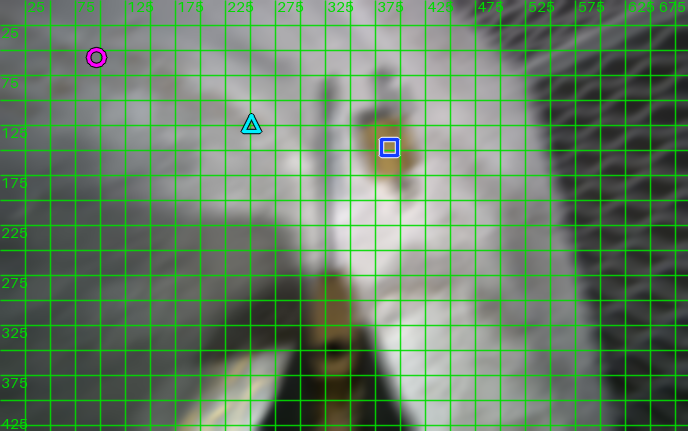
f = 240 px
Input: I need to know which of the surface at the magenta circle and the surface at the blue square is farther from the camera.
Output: the surface at the blue square
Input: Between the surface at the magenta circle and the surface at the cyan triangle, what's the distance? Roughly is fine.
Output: roughly 6 cm
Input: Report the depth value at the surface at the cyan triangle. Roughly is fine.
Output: roughly 13 cm
